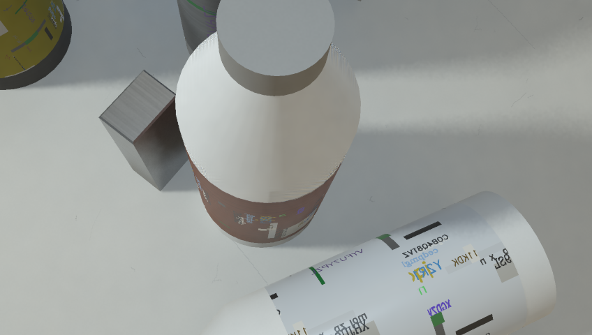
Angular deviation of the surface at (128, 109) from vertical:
90 deg
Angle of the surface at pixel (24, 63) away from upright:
0 deg
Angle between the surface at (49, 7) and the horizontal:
90 deg
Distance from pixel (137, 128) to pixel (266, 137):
0.085m
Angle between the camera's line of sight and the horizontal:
74 deg
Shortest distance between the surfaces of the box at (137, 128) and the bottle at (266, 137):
0.009m
